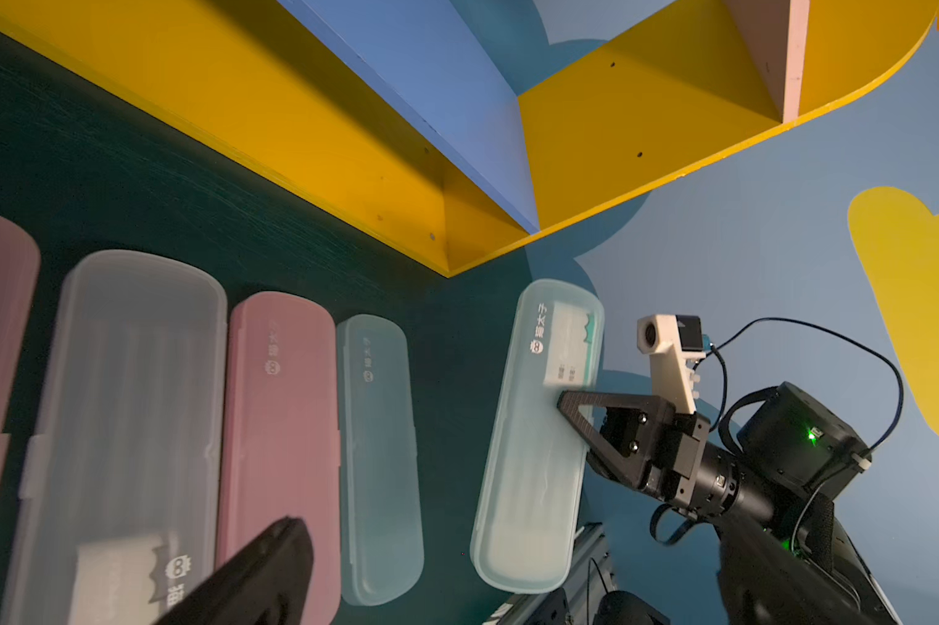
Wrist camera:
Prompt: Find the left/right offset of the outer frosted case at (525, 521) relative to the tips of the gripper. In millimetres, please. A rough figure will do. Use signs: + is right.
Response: 7

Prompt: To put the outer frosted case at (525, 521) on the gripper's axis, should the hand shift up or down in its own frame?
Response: down

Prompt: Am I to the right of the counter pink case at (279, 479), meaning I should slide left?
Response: Yes.

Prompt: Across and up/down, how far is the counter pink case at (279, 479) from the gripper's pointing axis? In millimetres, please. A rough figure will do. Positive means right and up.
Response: (-156, -141)

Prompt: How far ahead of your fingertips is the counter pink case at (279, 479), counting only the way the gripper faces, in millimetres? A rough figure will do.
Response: 129

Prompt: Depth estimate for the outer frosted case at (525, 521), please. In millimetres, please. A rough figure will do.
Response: 298

